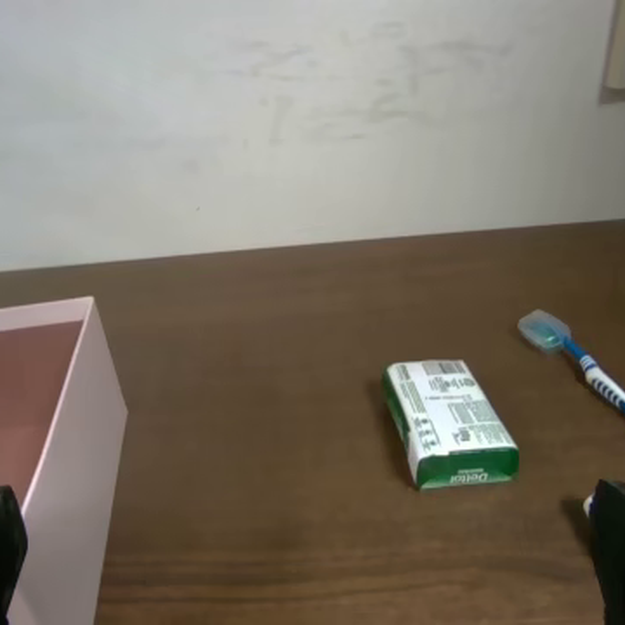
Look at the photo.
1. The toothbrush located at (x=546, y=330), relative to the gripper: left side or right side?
right
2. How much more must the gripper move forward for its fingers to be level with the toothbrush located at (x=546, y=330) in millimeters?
~306 millimeters
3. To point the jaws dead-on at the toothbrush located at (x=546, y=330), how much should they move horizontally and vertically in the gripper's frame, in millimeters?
right 188 millimeters / down 117 millimeters
